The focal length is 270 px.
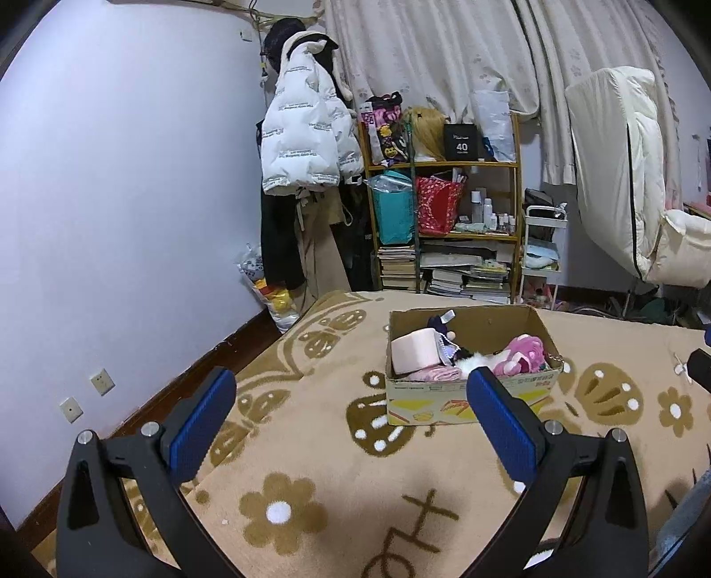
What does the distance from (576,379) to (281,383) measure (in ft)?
1.840

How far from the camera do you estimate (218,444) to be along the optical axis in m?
0.362

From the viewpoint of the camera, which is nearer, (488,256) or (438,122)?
(438,122)

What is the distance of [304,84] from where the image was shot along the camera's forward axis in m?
0.858

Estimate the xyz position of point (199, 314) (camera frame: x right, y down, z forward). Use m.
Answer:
(-0.705, 0.112, 1.132)

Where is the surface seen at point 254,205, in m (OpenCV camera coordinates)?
(-0.508, -0.445, 1.331)

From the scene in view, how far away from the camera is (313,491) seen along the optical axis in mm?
284

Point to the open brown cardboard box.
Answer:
(467,396)

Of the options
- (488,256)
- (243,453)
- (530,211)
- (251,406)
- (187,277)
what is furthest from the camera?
(488,256)

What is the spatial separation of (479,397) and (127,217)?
3.904 feet

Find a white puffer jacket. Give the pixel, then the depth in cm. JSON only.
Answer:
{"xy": [302, 137], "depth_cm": 88.7}

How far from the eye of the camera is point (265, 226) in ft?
3.875

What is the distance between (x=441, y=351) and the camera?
0.361 m

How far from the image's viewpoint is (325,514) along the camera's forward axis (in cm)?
25.3

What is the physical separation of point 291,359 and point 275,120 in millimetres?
873

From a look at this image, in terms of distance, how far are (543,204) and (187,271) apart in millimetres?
1563

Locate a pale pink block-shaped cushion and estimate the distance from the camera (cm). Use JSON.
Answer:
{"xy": [416, 354], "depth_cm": 35.2}

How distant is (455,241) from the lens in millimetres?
1226

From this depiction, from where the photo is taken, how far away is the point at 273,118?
87.6 centimetres

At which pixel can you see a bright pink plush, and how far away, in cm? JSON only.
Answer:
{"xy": [525, 354], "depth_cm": 28.4}
